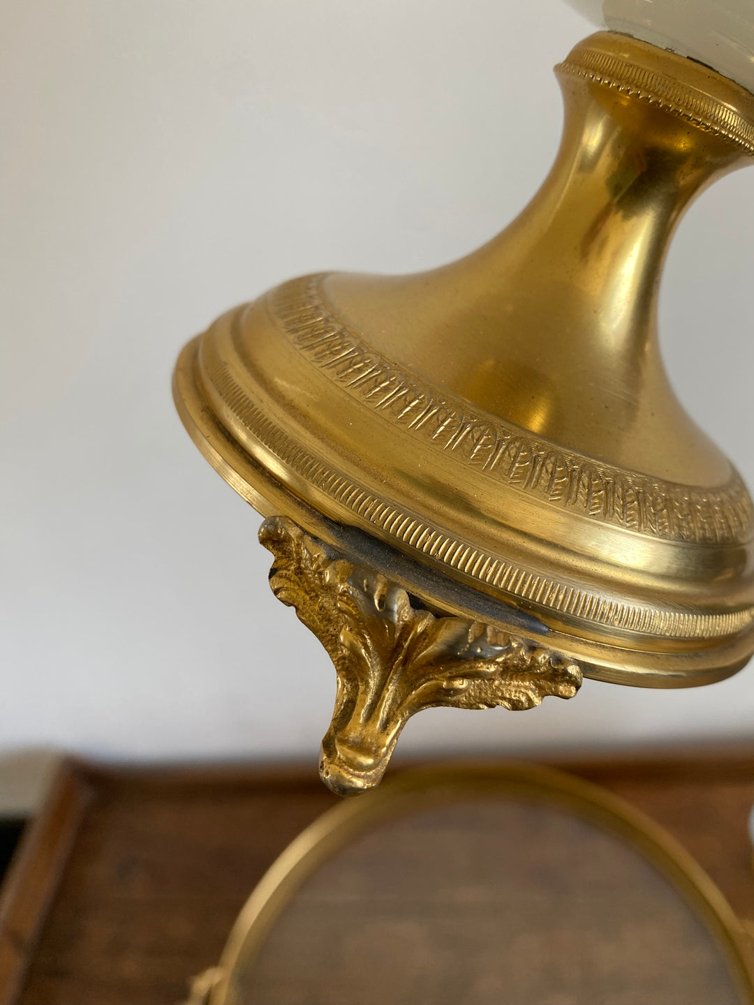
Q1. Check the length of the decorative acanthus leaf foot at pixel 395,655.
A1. ~1.9in

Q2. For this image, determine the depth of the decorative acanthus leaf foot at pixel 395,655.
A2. ~5.5in

